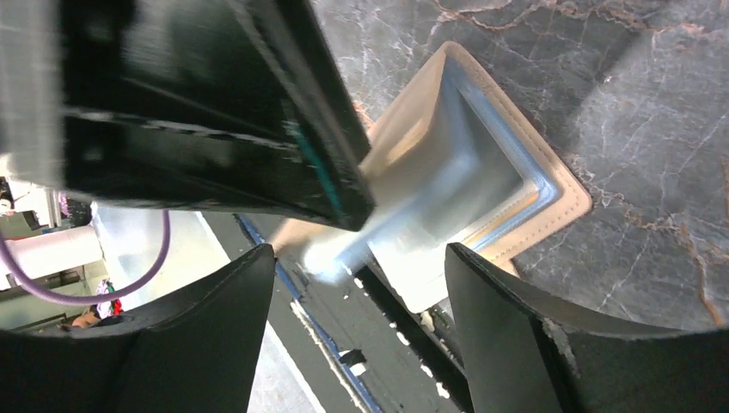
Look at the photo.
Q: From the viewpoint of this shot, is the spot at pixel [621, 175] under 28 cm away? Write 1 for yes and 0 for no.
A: 1
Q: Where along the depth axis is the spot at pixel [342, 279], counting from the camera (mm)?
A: 238 mm
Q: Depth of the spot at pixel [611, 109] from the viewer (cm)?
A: 12.3 cm
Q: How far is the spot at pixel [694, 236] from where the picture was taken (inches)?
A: 4.5 in
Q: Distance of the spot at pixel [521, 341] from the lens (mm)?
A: 79 mm
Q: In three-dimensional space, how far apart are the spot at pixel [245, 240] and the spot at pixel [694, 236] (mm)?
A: 280 mm
